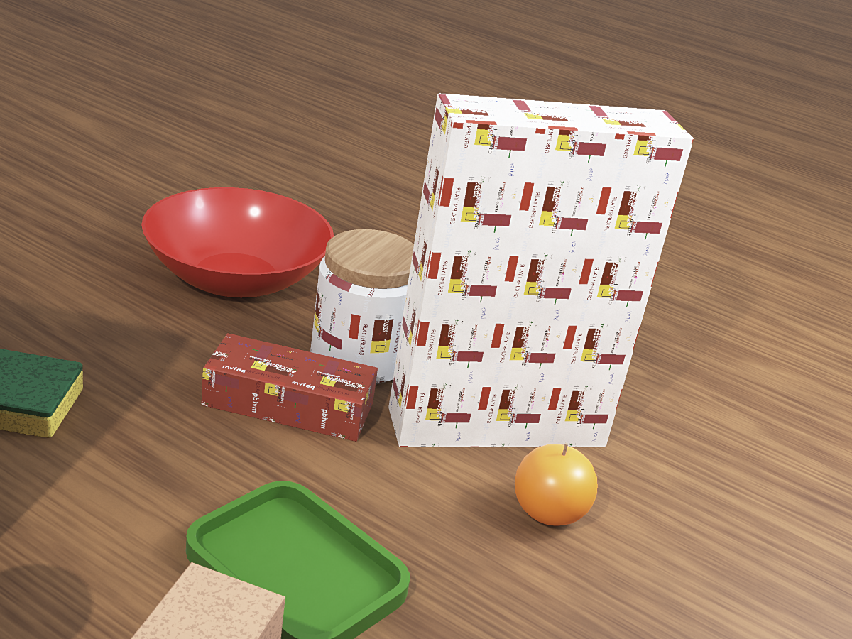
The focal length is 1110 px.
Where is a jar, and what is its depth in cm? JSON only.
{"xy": [362, 299], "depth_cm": 90.8}
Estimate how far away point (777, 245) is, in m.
1.340
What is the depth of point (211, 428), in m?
0.876
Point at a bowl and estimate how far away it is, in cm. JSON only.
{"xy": [236, 239], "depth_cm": 113.0}
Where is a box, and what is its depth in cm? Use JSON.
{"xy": [531, 270], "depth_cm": 82.4}
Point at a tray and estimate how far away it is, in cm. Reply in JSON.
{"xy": [302, 560], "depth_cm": 76.0}
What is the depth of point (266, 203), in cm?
113.8
